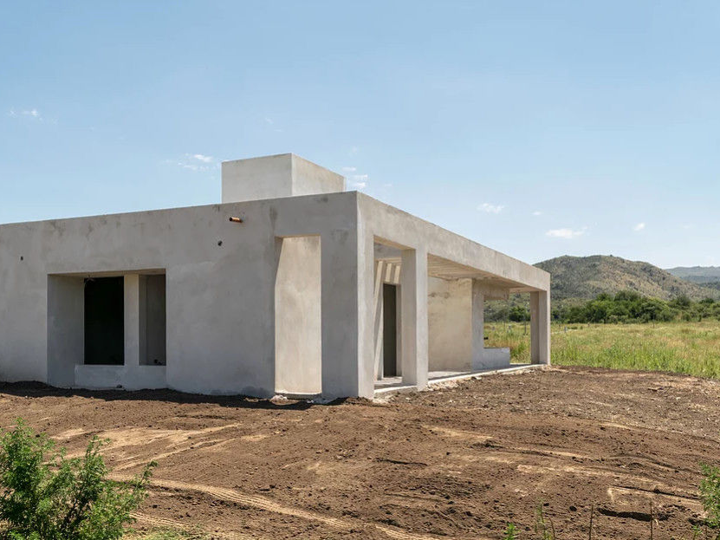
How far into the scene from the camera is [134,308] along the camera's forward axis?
15.0 metres

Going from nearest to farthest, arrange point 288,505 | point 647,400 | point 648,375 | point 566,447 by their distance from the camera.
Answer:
point 288,505 < point 566,447 < point 647,400 < point 648,375

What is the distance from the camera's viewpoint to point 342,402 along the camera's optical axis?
1134 cm

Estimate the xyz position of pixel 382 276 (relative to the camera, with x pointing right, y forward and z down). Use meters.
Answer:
(0.62, 18.51, 0.17)

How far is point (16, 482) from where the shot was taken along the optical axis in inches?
185

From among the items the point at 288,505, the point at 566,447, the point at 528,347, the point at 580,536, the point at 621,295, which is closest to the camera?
the point at 580,536

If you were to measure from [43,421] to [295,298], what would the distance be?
4.82m

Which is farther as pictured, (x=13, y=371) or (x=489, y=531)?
(x=13, y=371)

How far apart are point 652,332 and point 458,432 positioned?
123 ft

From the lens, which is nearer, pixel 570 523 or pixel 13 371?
pixel 570 523

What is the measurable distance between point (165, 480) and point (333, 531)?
8.04 ft

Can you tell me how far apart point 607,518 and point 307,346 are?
29.0ft

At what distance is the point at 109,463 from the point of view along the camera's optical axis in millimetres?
8009

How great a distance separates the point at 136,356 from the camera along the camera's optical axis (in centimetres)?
1471

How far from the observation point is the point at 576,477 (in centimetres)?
676

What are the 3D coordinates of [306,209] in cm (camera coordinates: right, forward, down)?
(-96, 1227, -109)

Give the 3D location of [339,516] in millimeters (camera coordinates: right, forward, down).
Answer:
(-178, 5896, 2123)

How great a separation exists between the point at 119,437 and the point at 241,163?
7.57 metres

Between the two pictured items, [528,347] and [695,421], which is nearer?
[695,421]

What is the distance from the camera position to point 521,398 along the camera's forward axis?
13555mm

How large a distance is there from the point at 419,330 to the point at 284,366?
2.85 meters

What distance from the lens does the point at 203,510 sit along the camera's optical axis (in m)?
6.18

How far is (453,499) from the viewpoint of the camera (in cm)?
614
